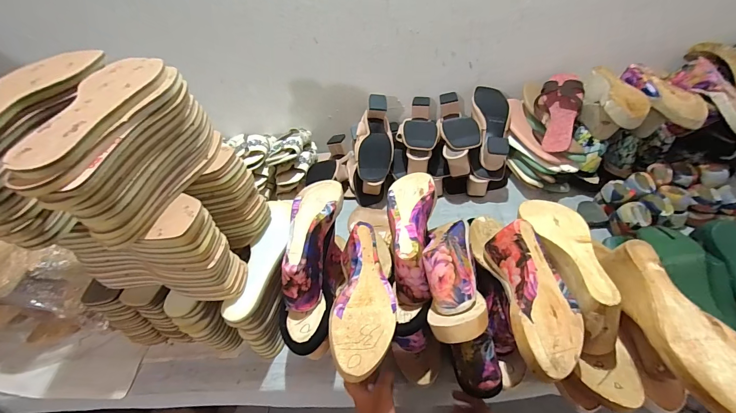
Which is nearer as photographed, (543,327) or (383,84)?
(543,327)

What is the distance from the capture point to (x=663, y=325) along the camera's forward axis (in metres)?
0.380

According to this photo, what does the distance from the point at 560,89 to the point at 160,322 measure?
1.019 m

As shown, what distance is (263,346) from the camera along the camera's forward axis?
0.596 m

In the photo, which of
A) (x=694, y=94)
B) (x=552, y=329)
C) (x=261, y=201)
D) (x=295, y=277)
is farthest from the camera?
(x=694, y=94)

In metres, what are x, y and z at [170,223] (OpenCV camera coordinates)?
(-0.243, 0.021, 0.404)

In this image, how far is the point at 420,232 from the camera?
51.7 centimetres

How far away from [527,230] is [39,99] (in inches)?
24.99

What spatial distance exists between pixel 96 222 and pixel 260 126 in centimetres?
75.5

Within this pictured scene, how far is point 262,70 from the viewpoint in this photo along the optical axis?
91.0 cm

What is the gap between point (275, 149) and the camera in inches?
34.15

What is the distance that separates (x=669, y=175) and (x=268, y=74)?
40.25 inches

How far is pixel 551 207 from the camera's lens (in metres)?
0.524

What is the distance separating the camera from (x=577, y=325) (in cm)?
39.4

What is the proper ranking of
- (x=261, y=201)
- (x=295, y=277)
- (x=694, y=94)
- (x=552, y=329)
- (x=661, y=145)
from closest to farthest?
(x=552, y=329) → (x=295, y=277) → (x=261, y=201) → (x=694, y=94) → (x=661, y=145)

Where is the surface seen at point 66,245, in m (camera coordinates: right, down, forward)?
(-0.435, 0.056, 0.472)

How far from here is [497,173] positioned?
2.619 feet

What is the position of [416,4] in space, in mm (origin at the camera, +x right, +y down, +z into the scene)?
(113, -474, 767)

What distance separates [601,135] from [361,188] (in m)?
0.588

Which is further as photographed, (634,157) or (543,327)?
(634,157)

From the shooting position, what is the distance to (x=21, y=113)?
1.166 feet

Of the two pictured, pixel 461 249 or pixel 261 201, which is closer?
pixel 461 249

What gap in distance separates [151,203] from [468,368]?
46.1cm
